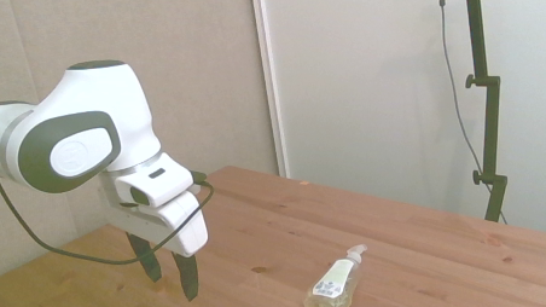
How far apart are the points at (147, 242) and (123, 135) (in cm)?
21.2
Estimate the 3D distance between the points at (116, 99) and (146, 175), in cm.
10.3
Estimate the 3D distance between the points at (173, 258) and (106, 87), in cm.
24.9
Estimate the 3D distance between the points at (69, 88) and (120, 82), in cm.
5.6
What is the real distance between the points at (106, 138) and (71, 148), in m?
0.041
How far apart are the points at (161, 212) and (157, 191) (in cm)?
2.8
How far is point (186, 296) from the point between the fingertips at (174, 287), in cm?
4.8
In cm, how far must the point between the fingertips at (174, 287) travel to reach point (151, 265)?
4.9
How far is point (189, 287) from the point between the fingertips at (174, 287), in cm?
5.6
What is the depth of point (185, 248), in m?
0.599
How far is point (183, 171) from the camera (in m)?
0.615
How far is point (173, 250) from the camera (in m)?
0.640
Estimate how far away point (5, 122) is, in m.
0.548
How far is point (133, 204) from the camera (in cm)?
62.7
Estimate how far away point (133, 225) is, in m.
0.671
